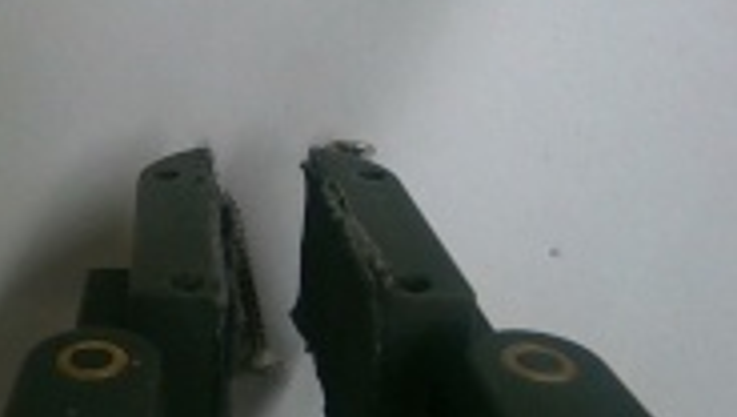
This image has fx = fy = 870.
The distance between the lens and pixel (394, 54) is 13.2 cm.
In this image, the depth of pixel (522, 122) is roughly 13.6 cm.
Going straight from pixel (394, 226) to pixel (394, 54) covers 5.2 cm.
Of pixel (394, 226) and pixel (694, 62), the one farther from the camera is pixel (694, 62).
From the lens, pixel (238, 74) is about 12.3 cm away.
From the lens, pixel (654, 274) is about 13.7 cm away.
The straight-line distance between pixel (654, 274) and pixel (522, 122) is 2.9 cm.
